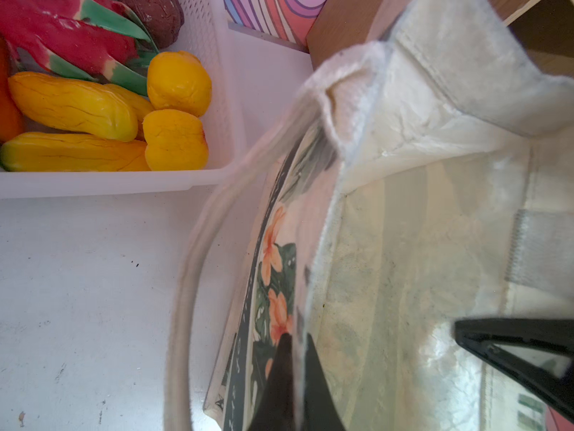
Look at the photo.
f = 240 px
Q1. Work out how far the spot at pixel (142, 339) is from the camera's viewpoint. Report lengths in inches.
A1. Its depth is about 10.4 inches.

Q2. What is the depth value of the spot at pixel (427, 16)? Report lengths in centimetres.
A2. 8.6 centimetres from the camera.

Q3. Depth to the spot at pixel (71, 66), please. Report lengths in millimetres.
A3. Around 246 millimetres.

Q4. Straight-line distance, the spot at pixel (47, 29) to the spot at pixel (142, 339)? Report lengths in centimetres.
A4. Straight line: 29.2 centimetres.

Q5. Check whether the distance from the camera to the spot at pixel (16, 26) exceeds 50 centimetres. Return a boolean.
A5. false

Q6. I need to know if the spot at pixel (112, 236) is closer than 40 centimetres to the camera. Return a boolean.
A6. true

